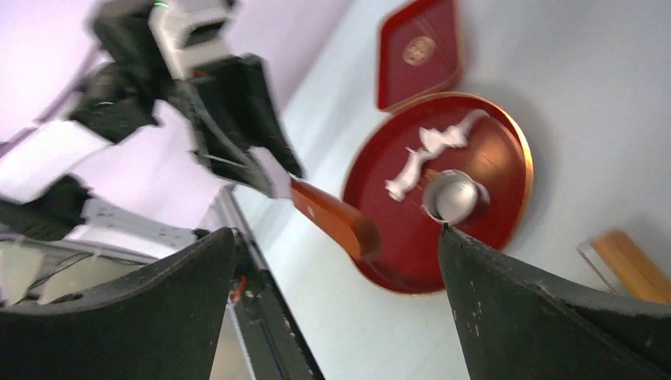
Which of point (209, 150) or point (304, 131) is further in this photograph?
point (304, 131)

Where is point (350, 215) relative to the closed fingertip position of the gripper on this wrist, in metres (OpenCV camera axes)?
(0.008, -0.003, 0.055)

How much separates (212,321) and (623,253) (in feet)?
1.162

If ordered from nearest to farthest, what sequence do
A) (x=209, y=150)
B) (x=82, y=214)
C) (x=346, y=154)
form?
1. (x=209, y=150)
2. (x=82, y=214)
3. (x=346, y=154)

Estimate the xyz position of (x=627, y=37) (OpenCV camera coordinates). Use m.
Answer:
(0.333, -0.177, 0.388)

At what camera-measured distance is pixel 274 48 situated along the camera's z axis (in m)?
0.866

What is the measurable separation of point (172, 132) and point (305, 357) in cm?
62.9

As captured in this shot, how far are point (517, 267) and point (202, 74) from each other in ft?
0.936

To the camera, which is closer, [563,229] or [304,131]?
[563,229]

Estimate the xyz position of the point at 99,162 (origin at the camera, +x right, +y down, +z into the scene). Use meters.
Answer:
(-0.573, -0.069, 0.808)

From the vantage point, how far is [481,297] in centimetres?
9.7

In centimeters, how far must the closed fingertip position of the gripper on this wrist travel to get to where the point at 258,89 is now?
22.4

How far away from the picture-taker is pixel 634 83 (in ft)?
1.202

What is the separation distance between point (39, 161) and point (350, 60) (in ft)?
1.923

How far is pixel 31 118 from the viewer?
70.4 centimetres

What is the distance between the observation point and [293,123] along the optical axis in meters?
0.848

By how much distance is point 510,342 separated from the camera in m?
0.082

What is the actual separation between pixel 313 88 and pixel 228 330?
0.591m

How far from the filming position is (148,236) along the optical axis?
1.940 feet

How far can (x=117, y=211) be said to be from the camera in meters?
0.566

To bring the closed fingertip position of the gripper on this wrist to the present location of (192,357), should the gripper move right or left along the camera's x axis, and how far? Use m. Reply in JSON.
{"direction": "left", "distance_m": 0.041}

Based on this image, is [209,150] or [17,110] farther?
[17,110]

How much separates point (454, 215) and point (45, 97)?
0.830m

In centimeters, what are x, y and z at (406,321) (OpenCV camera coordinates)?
(9.2, 17.5, 46.0)

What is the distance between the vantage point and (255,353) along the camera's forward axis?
643mm

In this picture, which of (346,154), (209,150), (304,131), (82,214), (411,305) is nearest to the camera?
(209,150)

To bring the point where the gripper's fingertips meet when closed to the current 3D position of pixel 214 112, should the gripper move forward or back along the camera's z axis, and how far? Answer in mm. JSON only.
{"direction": "forward", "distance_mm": 148}
